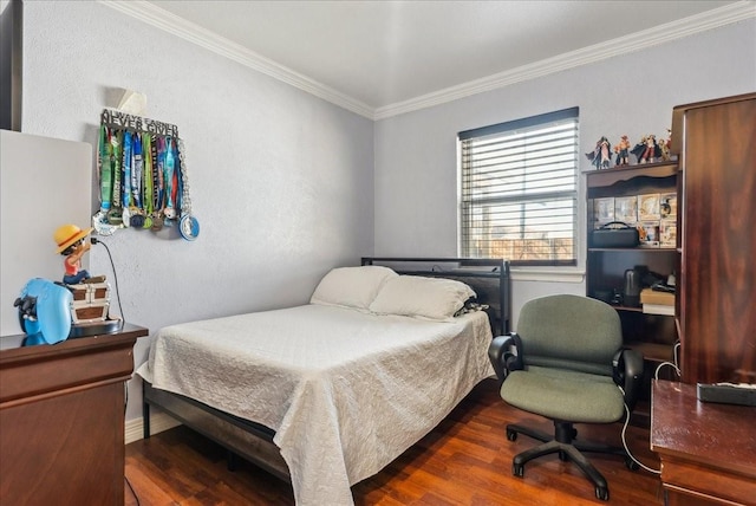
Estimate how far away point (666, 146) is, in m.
2.402
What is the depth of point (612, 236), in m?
2.441
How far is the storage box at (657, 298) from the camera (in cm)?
227.9
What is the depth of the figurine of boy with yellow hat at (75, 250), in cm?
96.7
